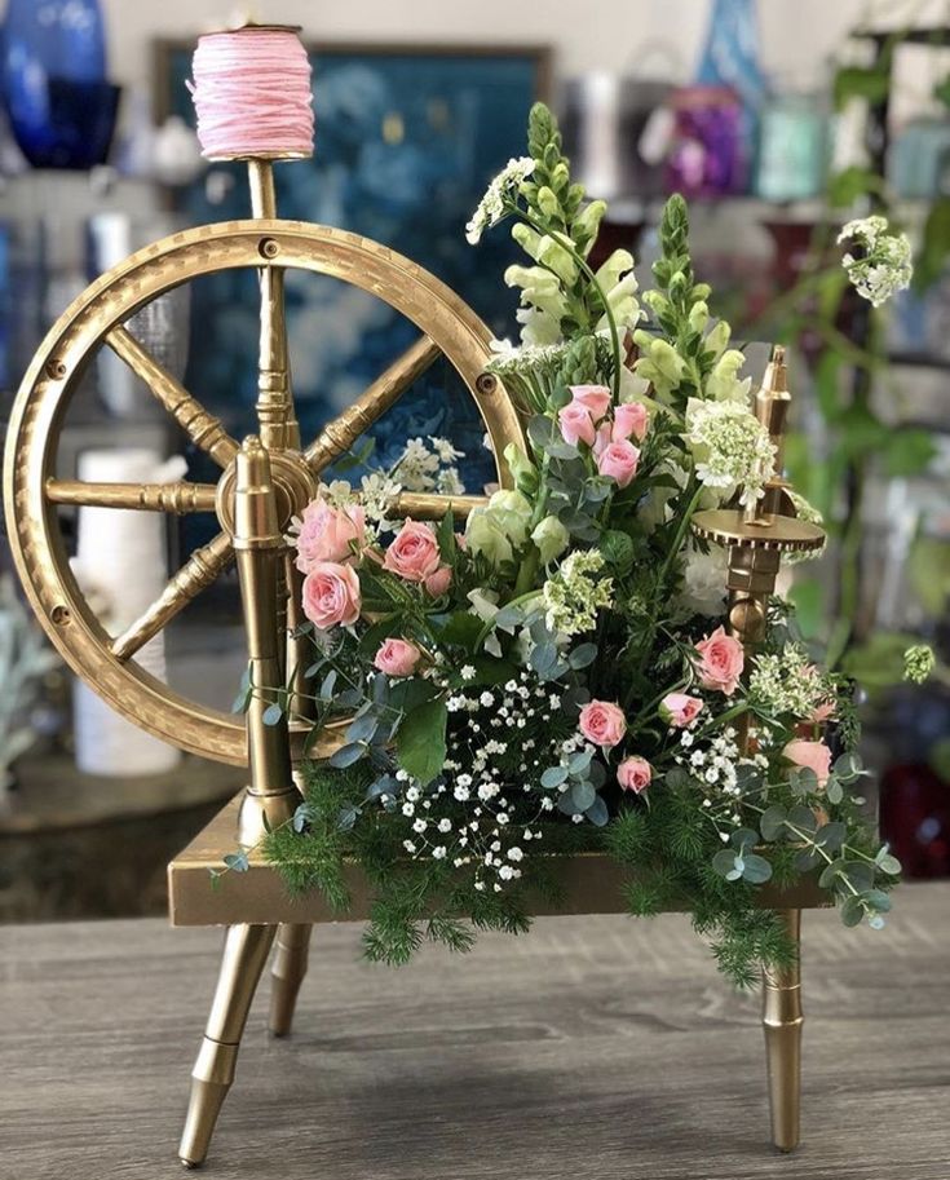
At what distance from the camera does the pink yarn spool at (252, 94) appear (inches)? About 57.6 inches
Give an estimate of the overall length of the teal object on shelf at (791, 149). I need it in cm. About 13.5 centimeters
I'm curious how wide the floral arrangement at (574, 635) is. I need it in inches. About 13.8 inches
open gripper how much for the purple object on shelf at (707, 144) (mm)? About 92 millimeters
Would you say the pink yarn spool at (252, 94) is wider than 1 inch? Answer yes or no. Yes
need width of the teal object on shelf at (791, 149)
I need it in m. About 0.086 meters
